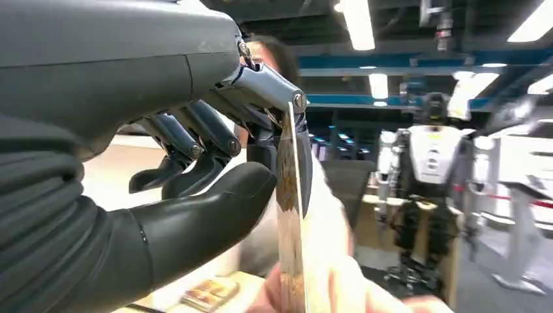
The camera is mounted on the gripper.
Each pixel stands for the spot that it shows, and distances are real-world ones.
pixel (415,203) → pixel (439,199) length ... 0.1 meters
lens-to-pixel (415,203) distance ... 1.4 meters
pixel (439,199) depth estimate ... 1.4 meters
